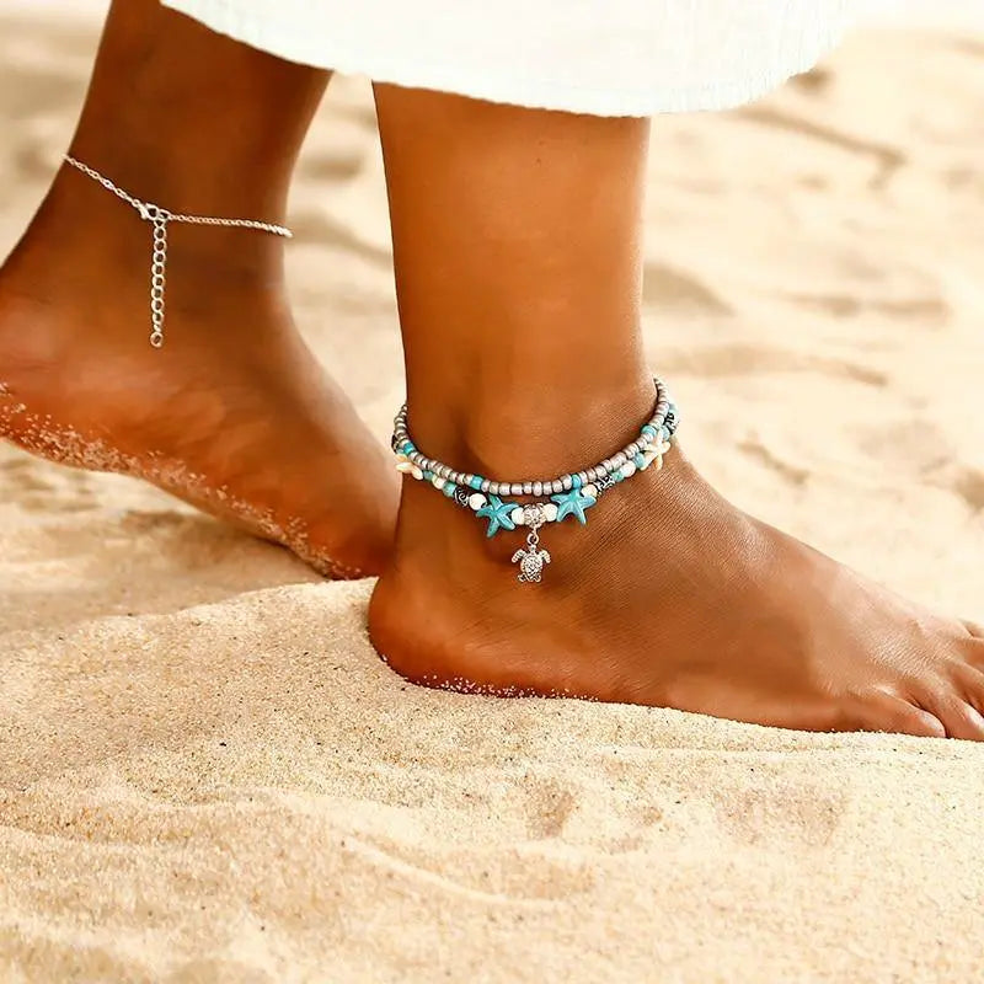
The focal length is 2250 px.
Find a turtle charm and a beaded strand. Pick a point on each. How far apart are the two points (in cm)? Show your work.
Turtle charm: pixel (531, 552), depth ≈ 58.5 cm
Beaded strand: pixel (557, 487), depth ≈ 57.8 cm
Gap in the image plane ≈ 1.8 cm
Depth gap = 58.5 - 57.8 = 0.7 cm
Straight-line distance = √(gap in the image plane² + depth gap²) = √(1.8² + 0.7²) = 1.9 cm
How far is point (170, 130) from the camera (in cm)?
65.5
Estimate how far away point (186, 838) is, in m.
0.51
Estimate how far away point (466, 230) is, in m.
0.54
